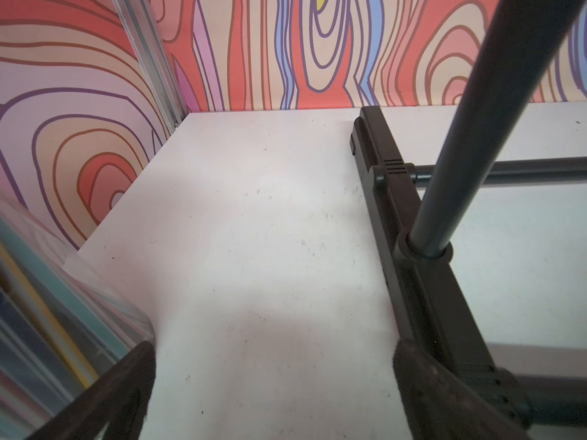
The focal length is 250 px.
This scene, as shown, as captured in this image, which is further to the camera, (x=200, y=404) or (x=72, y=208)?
(x=72, y=208)

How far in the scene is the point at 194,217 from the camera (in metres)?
0.253

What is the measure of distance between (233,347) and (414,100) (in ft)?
1.379

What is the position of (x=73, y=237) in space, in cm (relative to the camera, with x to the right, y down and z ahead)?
(-27.5, 2.0, 28.5)

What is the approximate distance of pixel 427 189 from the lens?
0.144 m

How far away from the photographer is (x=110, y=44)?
0.320m

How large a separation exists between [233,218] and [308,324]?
0.124 m

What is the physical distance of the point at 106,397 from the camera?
0.217 ft

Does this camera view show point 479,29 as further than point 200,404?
Yes

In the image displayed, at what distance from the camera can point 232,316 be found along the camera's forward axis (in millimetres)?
186

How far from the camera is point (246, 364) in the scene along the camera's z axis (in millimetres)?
166

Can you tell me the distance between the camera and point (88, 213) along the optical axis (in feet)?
0.994

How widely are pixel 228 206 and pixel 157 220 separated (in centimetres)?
7.7

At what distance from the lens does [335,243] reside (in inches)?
8.79

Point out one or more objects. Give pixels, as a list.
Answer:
- clear pencil cup (15, 304)

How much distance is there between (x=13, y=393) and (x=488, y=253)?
0.299 m

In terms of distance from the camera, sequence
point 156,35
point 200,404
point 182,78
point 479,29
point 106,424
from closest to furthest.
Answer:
point 106,424, point 200,404, point 479,29, point 156,35, point 182,78

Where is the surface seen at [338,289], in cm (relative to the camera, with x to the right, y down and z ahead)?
(3.4, 5.0, 19.6)
